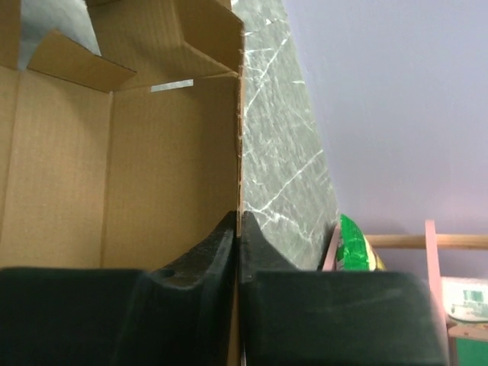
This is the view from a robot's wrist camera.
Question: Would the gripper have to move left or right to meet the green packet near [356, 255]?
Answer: Right

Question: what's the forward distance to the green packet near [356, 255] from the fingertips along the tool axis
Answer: ~15.6 cm

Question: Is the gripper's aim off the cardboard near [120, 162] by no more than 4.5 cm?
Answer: No

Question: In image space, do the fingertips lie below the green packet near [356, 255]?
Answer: No

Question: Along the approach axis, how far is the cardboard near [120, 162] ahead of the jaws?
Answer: ~5.0 cm

